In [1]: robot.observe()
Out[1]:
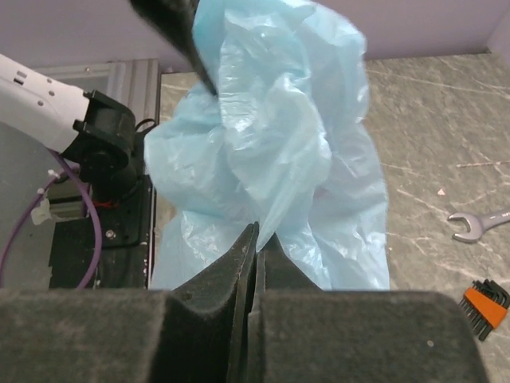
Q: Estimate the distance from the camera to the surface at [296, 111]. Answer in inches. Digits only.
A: 4.8
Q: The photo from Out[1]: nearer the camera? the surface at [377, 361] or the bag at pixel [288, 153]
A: surface at [377, 361]
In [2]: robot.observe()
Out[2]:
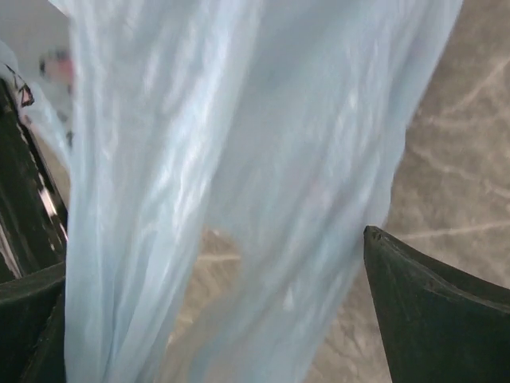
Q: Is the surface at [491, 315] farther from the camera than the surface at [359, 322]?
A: No
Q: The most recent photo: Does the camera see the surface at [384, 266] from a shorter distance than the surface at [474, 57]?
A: Yes
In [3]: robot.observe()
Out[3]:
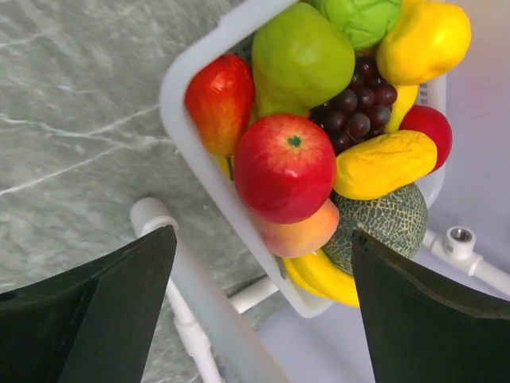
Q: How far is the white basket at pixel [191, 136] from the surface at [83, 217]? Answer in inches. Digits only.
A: 6.3
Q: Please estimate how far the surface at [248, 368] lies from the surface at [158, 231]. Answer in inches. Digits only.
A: 4.3
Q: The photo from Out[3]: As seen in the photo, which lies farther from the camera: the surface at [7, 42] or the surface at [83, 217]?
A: surface at [83, 217]
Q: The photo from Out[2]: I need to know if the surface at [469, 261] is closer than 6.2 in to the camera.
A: No
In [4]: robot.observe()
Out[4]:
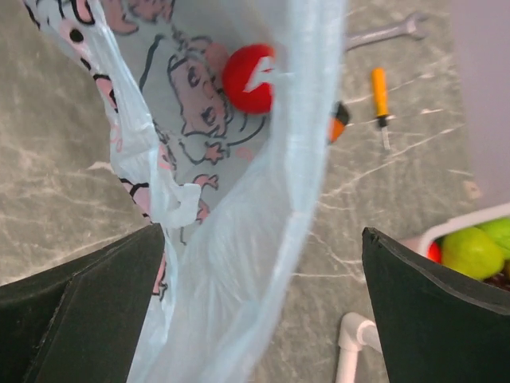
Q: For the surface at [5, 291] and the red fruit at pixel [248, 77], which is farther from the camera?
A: red fruit at pixel [248, 77]
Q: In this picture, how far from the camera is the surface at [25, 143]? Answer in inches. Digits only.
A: 14.3
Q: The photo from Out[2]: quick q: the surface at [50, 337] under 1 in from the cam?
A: No
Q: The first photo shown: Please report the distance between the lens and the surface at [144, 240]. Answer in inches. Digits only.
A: 18.8
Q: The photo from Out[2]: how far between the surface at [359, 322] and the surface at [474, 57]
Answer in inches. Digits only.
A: 10.9
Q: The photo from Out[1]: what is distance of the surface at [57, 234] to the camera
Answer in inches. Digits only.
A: 19.0
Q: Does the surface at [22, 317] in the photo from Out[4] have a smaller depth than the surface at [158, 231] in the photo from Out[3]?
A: Yes
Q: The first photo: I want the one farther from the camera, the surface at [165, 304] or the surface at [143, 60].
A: surface at [143, 60]
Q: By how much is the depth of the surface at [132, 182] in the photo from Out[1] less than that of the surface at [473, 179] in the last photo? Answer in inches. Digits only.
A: 4.1
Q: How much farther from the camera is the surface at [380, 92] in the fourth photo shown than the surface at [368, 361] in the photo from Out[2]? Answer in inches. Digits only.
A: 7.8
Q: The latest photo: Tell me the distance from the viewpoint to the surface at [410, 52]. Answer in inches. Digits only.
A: 21.6
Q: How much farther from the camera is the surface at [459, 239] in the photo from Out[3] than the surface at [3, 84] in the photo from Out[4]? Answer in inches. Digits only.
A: 4.9
